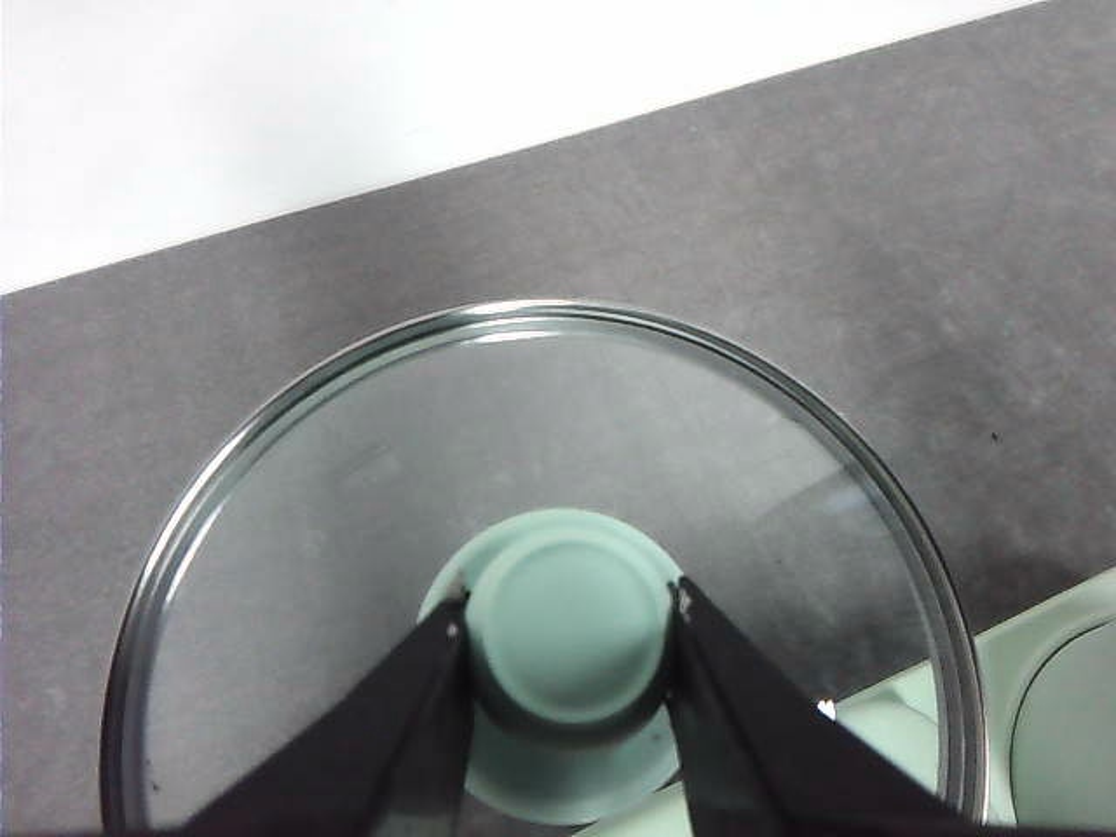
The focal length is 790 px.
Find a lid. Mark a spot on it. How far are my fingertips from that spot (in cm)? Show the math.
Where the fingertips would meet: pixel (577, 609), depth ≈ 12.3 cm
Lid: pixel (665, 452), depth ≈ 41.8 cm
Ahead = object depth - fingertip depth = 41.8 - 12.3 = 29.5 cm
Right of the fingertips ≈ 4.9 cm
Down from the fingertips ≈ -1.2 cm
Total distance = √(ahead² + right² + down²) = √(29.5² + 4.9² + (-1.2)²) = 29.9 cm
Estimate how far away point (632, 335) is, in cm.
17.1
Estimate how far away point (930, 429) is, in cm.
44.6
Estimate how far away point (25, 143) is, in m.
0.373
